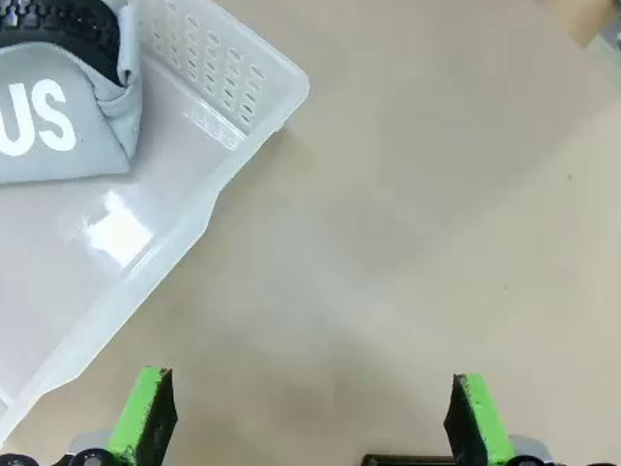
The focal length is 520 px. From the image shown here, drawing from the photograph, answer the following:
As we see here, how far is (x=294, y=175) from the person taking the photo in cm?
25.4

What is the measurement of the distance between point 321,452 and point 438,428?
58 millimetres

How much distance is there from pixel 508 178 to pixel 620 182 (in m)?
0.08

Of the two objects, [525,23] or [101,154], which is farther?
[525,23]

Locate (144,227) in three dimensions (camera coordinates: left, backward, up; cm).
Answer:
(8.0, -24.4, 0.3)

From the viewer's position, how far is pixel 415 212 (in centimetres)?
25.4

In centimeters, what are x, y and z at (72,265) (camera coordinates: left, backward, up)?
(11.8, -24.1, -1.7)

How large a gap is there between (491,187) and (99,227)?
0.655 ft

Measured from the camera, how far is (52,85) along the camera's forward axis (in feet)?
0.62

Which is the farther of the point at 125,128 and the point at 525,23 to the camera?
the point at 525,23

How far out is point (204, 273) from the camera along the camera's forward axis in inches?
9.53

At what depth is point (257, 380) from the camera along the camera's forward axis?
23.7 centimetres

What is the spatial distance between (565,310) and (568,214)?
0.169 ft

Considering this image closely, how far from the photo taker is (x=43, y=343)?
23.3cm

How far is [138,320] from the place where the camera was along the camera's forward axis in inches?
9.51

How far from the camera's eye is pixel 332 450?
9.29 inches

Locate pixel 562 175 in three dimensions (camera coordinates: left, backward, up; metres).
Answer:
(-0.140, -0.266, 0.031)

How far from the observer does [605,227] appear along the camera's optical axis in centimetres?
26.3

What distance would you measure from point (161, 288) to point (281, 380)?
0.07 metres

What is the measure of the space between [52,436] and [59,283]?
79 millimetres
